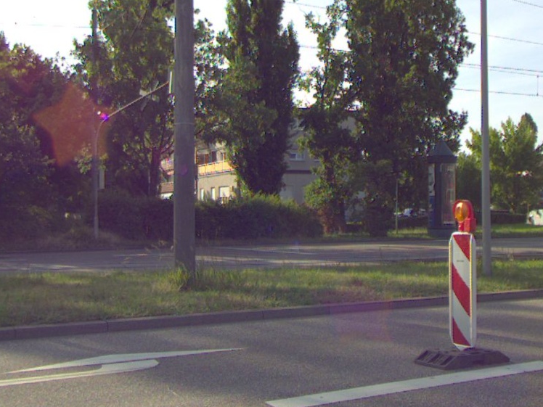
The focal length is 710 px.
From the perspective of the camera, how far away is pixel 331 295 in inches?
387

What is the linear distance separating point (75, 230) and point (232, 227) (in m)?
8.40

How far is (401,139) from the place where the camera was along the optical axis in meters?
46.4

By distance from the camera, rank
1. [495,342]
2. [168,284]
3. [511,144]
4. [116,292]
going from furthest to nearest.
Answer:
[511,144]
[168,284]
[116,292]
[495,342]

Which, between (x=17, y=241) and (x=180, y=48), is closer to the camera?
(x=180, y=48)

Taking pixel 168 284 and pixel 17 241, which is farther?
pixel 17 241

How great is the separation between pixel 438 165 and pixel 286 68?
512 inches

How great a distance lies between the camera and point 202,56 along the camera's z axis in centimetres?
2914

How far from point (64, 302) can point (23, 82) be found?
41.0 metres

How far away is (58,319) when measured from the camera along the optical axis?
763 cm

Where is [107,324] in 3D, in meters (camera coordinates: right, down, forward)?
(-1.84, 1.29, 7.87)

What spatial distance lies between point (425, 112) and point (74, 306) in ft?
131

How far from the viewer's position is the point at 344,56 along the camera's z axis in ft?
149

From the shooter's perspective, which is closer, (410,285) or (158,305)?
(158,305)

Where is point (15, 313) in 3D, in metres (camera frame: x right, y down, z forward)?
(-2.84, 1.17, 7.79)

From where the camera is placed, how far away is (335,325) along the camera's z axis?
8245mm

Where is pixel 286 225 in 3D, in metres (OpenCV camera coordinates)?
(0.69, 1.00, 34.82)

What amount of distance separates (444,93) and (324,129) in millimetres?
8003

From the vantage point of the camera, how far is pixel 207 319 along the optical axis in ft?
27.4

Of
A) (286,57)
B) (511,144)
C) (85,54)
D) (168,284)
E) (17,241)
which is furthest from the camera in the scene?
(511,144)

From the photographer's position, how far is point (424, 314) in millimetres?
9203

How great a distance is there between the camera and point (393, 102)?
47087 mm

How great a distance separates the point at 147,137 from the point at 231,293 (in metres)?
24.3
